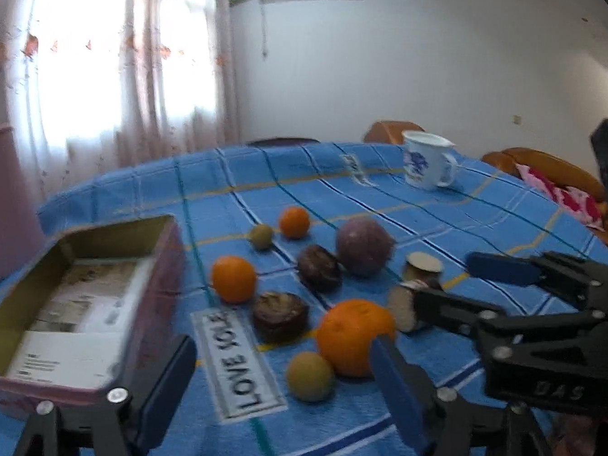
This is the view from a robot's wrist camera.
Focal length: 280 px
required jaw opening for the purple round fruit (inches):
2
camera-to-pink tin box distance (inches):
8
distance from camera to the purple round fruit (inches):
8
